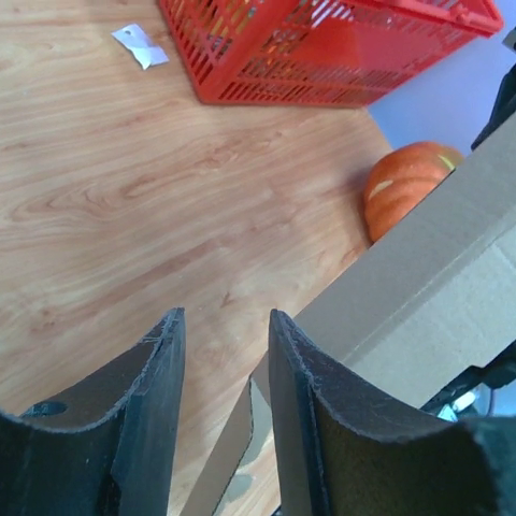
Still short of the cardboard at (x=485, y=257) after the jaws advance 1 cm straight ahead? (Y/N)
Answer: Y
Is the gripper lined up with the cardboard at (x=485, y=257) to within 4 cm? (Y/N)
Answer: N
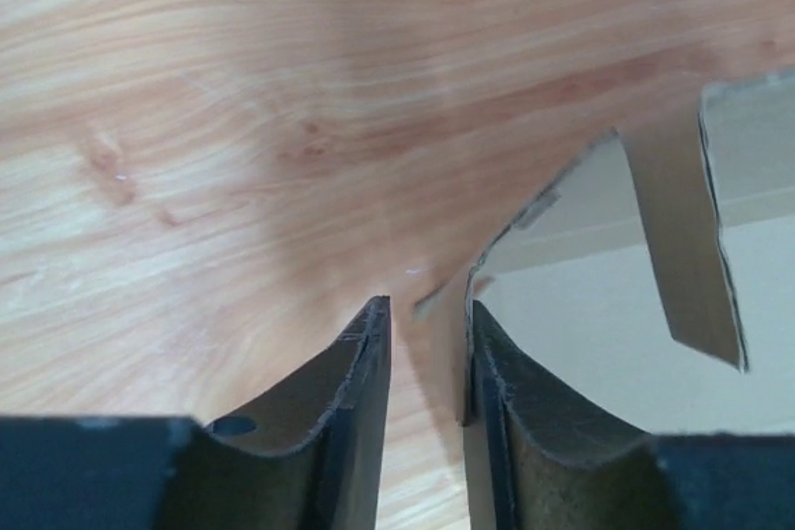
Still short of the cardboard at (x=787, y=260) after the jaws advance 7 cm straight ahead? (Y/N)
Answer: Y
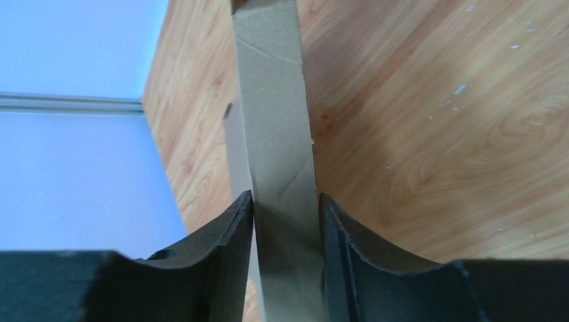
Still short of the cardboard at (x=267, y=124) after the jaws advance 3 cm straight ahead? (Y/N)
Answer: N
